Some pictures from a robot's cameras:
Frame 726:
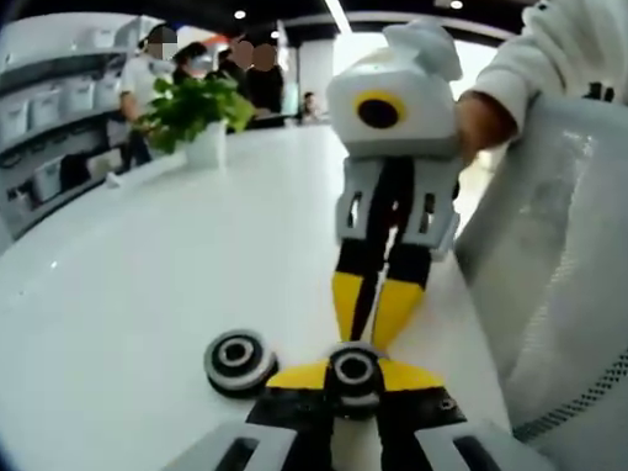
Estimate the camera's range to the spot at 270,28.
Approx. 361.1 cm.
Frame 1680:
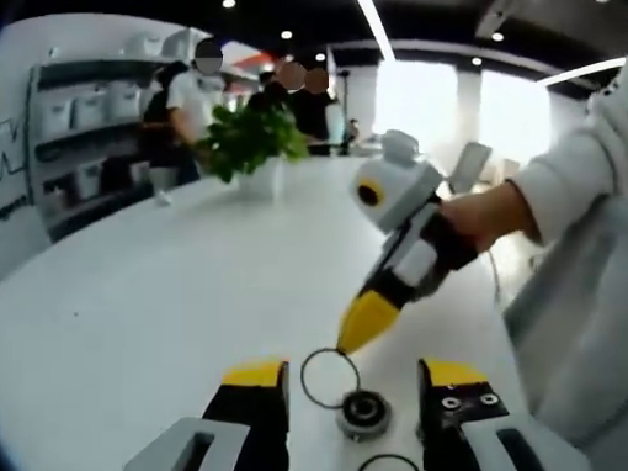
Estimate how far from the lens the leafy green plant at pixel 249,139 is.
Approx. 69.8 cm.
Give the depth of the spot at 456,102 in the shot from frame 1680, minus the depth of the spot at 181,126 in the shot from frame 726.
332.0 cm.
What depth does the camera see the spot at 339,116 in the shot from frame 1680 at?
Approx. 204.2 cm.
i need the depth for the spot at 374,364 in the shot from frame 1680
Approx. 22.1 cm.
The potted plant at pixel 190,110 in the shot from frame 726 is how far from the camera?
Approx. 61.1 cm.
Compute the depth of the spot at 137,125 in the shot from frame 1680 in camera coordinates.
Approx. 193.1 cm.
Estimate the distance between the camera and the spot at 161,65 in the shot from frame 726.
Approx. 116.2 cm.
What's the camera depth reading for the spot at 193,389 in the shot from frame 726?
Approx. 12.7 cm.
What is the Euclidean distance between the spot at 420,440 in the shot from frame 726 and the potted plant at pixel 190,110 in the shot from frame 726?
Approx. 78.6 cm.
